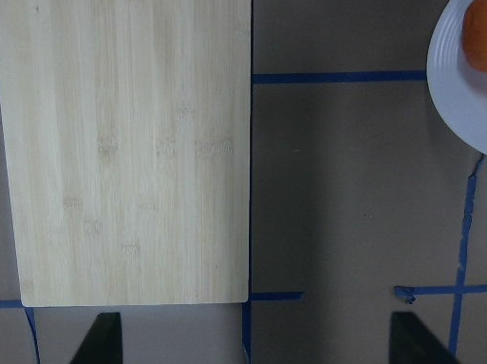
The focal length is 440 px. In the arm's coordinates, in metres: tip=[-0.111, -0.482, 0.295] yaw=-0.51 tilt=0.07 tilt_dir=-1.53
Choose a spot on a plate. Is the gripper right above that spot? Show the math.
Plate: pixel (476, 102)
Spot straight below the gripper: (221, 173)
Gap right in the image ≈ 0.257 m
Gap up in the image ≈ 0.066 m
Image right, in the arm's axes = (cos(yaw), sin(yaw)) = (cos(-0.51), sin(-0.51)) = (0.873, -0.488)
Image up, in the arm's axes = (-sin(yaw), cos(yaw)) = (0.488, 0.873)
Move = gap right * image right + gap up * image up = 0.257 * (0.873, -0.488) + 0.066 * (0.488, 0.873) = (0.257, -0.068) m
New position = tip + move = (-0.111, -0.482) + (0.257, -0.068) = (0.146, -0.550) m
Length of the move = sqrt(0.257^2 + (-0.068)^2) = 0.266 m
Lined up (within 0.02 m)? 0.266 >= 0.02, so no
